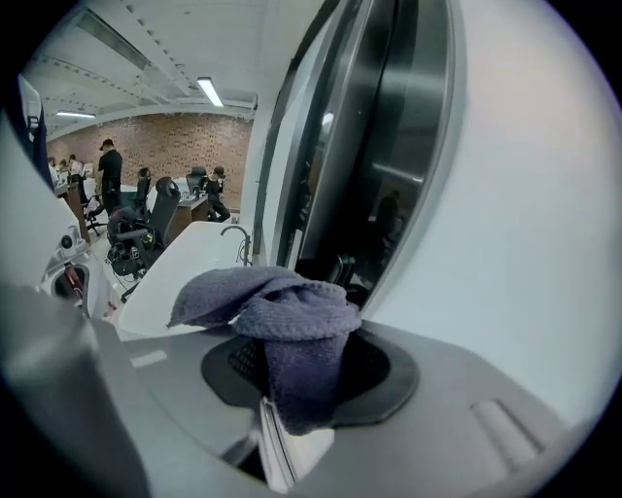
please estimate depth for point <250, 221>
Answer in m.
2.55 m
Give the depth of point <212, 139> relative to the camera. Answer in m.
2.63 m
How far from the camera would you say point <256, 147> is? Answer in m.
2.09 m
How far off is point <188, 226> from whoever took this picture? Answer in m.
1.47 m
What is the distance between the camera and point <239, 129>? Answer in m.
2.74 m
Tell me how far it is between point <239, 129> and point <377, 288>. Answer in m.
4.17 m
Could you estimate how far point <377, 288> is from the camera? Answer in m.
0.11 m
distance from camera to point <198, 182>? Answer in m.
2.11 m
